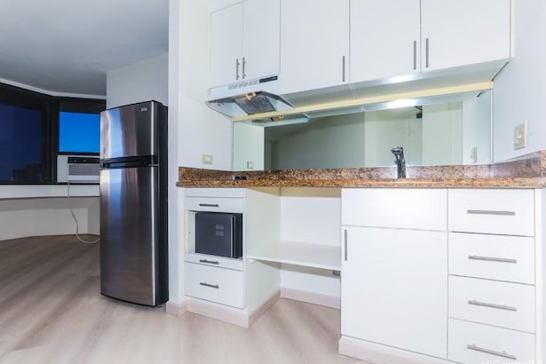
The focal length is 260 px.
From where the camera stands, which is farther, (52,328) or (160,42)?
(160,42)

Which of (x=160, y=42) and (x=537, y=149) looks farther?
(x=160, y=42)

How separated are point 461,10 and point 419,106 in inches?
21.8

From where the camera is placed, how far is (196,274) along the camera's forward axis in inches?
70.6

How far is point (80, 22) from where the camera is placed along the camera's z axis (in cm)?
231

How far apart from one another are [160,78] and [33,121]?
234 centimetres

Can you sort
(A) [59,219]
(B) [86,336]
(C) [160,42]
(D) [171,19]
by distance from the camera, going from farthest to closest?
1. (A) [59,219]
2. (C) [160,42]
3. (D) [171,19]
4. (B) [86,336]

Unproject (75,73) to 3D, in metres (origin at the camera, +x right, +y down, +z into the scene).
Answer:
(-2.55, -1.40, 3.32)

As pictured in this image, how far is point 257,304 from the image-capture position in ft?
5.87

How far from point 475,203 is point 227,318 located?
4.98 ft

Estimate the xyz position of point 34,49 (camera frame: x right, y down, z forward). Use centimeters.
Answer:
(-256, -142, 275)

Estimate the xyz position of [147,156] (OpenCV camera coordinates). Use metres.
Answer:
(-0.88, -0.18, 1.81)

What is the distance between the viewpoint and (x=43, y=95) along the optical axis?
382 centimetres

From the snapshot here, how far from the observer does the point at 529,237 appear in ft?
3.42

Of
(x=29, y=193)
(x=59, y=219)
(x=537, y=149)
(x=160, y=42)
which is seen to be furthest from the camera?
(x=59, y=219)

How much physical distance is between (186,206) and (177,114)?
646 millimetres

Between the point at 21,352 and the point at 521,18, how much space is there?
2993 millimetres

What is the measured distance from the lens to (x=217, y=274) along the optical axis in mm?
1716

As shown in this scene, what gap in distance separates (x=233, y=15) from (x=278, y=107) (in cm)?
80

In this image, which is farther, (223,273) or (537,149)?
(223,273)

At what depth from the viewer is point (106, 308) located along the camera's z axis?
189 centimetres

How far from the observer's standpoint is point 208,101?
79.4 inches

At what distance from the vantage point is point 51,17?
88.0 inches
